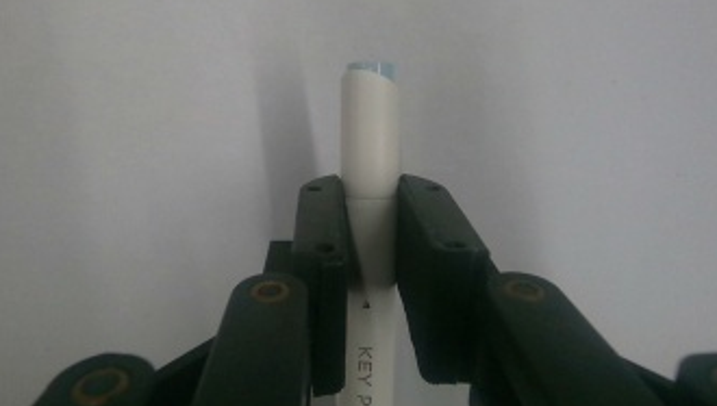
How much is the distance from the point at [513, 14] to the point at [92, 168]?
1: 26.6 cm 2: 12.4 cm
2

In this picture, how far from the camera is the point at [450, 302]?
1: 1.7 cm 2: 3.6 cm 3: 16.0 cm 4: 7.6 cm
4

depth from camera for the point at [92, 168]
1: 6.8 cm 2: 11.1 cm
2

